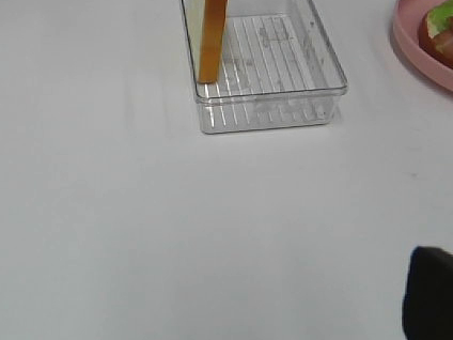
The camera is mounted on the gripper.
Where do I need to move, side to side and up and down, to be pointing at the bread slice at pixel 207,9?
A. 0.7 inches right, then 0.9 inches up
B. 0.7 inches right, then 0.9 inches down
A
